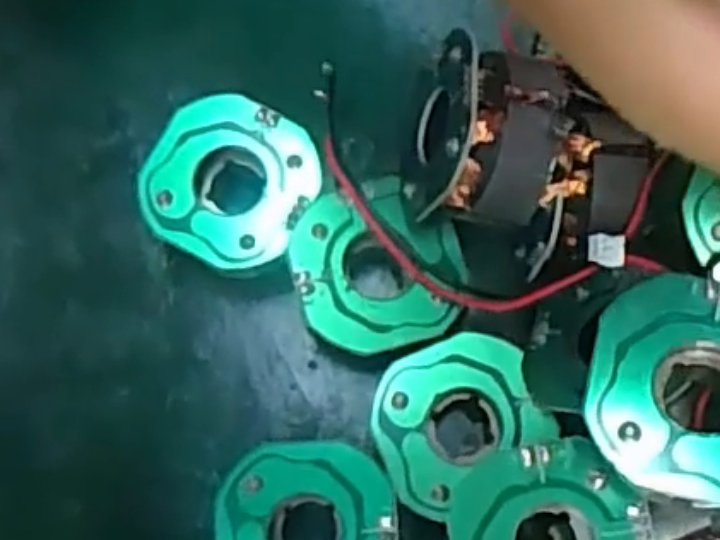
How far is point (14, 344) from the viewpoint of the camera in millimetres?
193

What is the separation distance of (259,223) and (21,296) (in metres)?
0.054

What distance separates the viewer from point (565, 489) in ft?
0.480

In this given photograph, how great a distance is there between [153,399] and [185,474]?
1.6 centimetres

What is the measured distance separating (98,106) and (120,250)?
3.2cm

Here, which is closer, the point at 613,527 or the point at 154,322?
the point at 613,527

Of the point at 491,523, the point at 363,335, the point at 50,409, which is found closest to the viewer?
the point at 491,523

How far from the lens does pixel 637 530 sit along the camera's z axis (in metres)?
0.144

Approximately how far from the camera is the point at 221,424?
0.624 ft

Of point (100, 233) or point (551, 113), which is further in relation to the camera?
point (100, 233)

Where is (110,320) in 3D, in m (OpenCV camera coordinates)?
(-0.049, 0.010, 0.194)

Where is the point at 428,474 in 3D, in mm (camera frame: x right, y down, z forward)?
(12, 35, 166)

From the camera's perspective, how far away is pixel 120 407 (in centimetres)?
19.1

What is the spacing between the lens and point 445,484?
0.166 meters

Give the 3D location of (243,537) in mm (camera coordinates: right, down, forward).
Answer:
(-19, 45, 165)

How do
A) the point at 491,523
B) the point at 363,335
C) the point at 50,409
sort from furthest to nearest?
the point at 50,409
the point at 363,335
the point at 491,523

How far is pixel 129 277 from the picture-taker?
19.7cm

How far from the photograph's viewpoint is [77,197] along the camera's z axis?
20.1 cm

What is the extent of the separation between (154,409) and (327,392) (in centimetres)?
3.3

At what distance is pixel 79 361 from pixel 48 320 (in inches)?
0.40

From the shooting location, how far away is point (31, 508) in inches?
7.37
